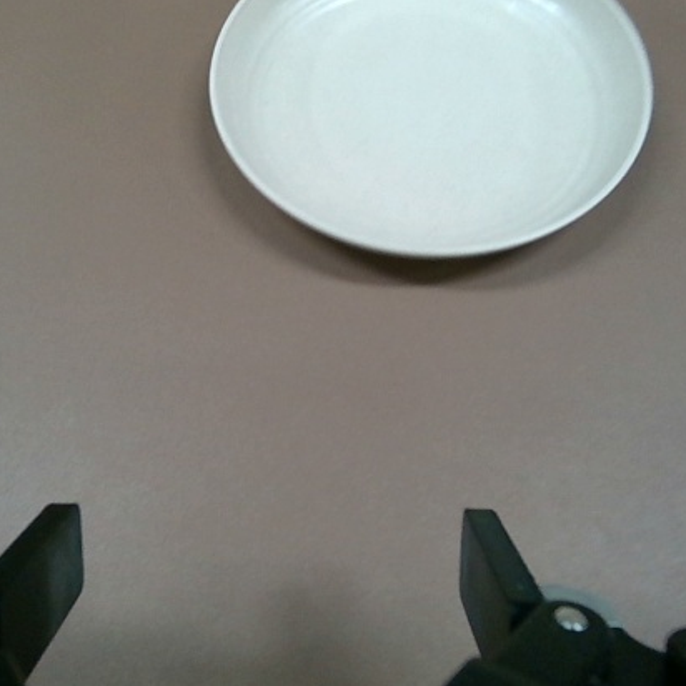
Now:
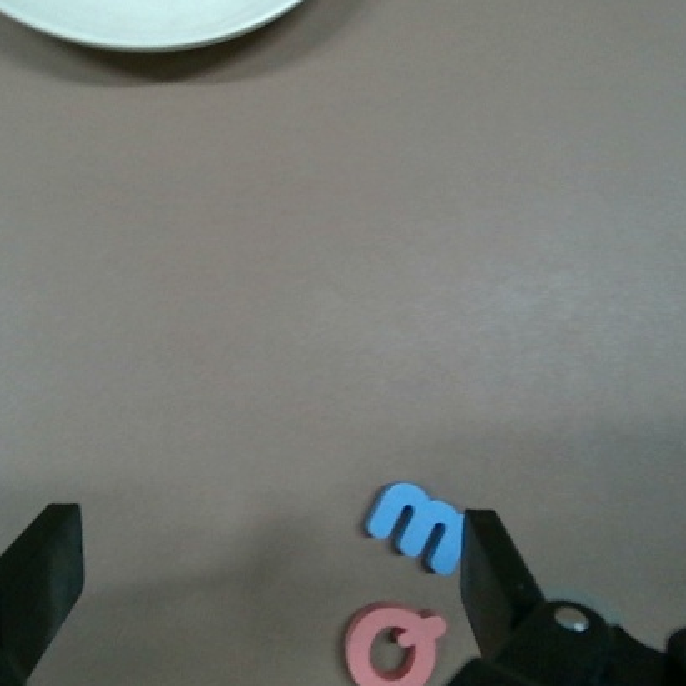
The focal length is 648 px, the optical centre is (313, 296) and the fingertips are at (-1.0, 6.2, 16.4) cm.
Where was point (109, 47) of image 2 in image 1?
[367, 247]
